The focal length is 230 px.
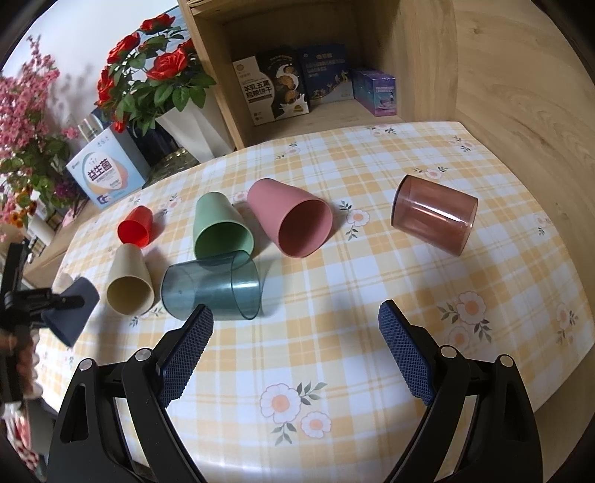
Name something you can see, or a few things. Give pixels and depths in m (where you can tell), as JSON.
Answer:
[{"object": "box", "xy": [106, 174], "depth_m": 0.529}, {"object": "teal clear cup", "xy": [212, 289]}]

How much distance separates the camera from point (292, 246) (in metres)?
0.266

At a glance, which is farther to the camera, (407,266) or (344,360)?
(407,266)

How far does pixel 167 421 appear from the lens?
44mm

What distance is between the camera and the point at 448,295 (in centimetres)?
19.5

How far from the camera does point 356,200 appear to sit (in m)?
0.304

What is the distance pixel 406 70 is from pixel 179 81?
0.486 metres

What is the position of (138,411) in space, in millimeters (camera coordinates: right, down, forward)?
(-45, 48, 42)

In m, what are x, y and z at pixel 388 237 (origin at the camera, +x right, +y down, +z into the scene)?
(0.112, -0.011, 0.256)

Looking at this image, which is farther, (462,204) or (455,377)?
(462,204)

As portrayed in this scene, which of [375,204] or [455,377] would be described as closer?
[455,377]

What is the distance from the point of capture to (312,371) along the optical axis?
187mm

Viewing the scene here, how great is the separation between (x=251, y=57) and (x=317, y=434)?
746mm

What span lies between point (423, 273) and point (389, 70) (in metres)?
0.545

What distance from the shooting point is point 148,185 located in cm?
57.1

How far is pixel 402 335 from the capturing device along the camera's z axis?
8.4 cm

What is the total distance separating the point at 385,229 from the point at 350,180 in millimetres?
111

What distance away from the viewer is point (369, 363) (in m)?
0.179
